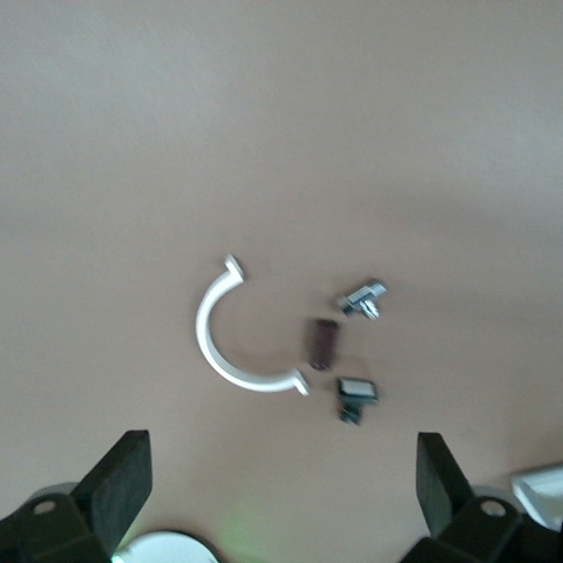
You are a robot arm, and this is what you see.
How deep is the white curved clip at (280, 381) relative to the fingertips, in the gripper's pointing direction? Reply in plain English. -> 16.5 inches ahead.
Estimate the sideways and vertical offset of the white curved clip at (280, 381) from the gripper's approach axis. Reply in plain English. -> It's 1.2 inches to the left and 3.9 inches down.
